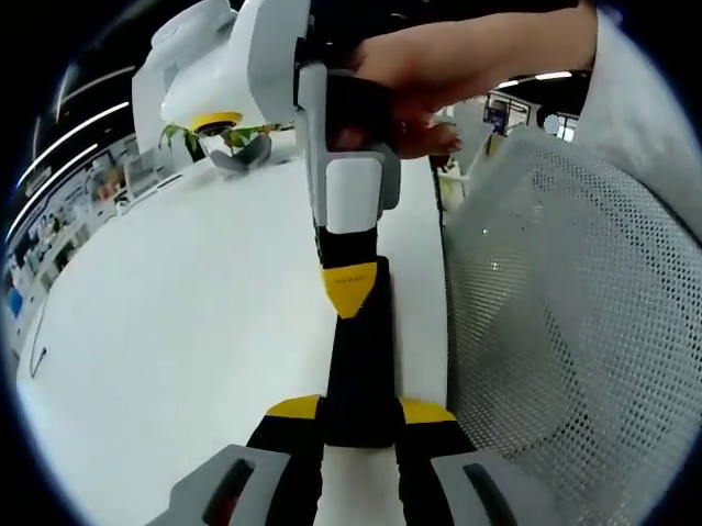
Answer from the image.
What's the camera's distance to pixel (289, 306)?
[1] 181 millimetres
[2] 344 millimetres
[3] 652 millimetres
1
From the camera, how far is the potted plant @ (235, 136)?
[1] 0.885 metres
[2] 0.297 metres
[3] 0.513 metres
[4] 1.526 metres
3
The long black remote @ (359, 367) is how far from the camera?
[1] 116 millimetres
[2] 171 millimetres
1
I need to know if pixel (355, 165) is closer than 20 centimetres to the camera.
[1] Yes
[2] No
1
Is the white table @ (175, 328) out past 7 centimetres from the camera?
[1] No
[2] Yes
2
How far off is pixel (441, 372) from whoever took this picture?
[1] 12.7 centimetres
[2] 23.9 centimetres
1
